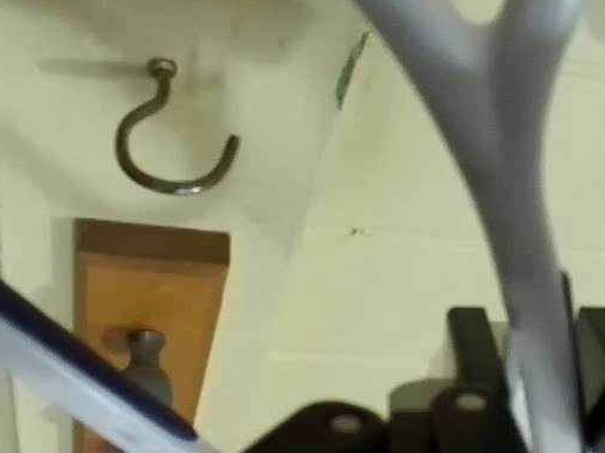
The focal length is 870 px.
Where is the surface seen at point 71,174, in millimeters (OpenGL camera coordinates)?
(-62, 14, -241)

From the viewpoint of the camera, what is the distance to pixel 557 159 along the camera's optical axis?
0.279 metres

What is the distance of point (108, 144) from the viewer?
0.763 feet

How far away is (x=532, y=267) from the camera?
156 millimetres

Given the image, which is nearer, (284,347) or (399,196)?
(399,196)

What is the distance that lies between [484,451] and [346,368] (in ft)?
0.857

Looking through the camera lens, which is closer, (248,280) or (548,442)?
(548,442)

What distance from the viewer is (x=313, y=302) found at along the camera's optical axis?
0.332 metres

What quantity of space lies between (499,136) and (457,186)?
13.3 centimetres

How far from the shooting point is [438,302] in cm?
33.6

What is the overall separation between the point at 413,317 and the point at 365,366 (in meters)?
0.039

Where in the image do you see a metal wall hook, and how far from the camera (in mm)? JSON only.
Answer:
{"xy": [124, 144], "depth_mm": 198}

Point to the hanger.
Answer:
(487, 73)

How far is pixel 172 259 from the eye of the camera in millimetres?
253

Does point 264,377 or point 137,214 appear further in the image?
point 264,377

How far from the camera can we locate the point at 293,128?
0.754 feet

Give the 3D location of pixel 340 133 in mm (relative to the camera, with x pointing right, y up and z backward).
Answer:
(12, 28, -266)

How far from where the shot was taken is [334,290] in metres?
0.327

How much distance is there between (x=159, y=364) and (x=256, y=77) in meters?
0.102
